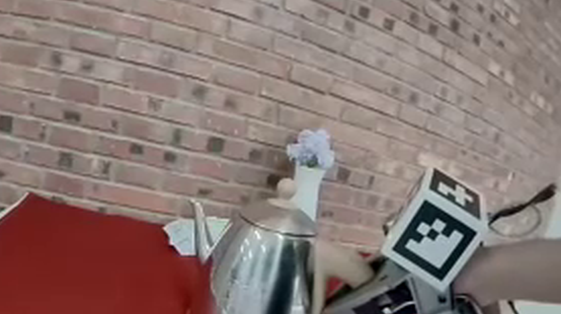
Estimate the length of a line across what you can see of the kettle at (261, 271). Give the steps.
Actual size ≈ 12.4 cm
Opposite edges: (203, 271), (314, 271)
Size in pixels = 314 - 203 = 111 px
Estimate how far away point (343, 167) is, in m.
0.893
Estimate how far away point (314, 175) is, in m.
0.753
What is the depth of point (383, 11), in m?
0.826
